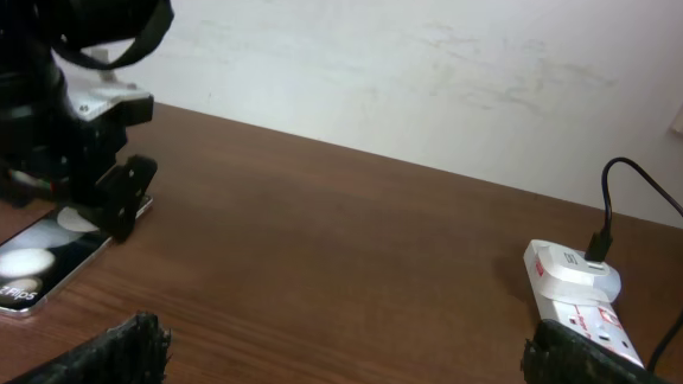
Question: So how far away from us is the surface at (212,244) in this picture? Measure in inches.
Answer: Approx. 14.5 inches

Question: Which of the surface at (546,165) and the surface at (234,268) is at the front, depth-wise?
Answer: The surface at (234,268)

Question: How far does the camera sit from the surface at (427,352)? Measure in inches.
Answer: Approx. 11.7 inches

Question: Order the surface at (502,90) and the surface at (113,75) by distance to the camera: which is closest?
Answer: The surface at (113,75)

Question: How far does the surface at (546,165) sit from the surface at (502,90)? Measure in inches.
Answer: Approx. 5.3 inches

Question: Please report the distance between the lens and the surface at (510,210). Measure in inches.
Answer: Approx. 20.9 inches

Question: How far do you reckon the surface at (427,352) is from the surface at (234,268)? Measure in inches.
Answer: Approx. 7.0 inches

